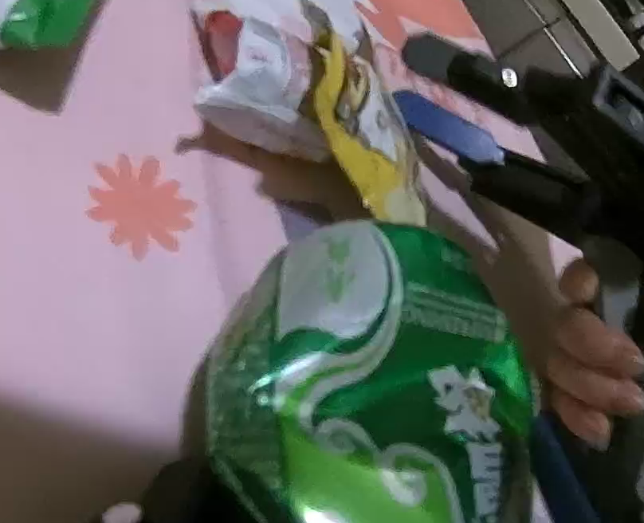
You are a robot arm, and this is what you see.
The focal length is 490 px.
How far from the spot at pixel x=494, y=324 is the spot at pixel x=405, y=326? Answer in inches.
Close to 1.0 in.
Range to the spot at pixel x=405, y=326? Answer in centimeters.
9.6 cm from the camera.
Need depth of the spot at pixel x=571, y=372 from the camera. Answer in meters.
I'd estimate 0.178 m.
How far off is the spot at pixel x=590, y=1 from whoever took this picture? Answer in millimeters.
That's 487 mm.
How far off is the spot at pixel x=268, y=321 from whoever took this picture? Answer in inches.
Around 4.0 in.
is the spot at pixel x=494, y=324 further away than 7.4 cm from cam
Yep.
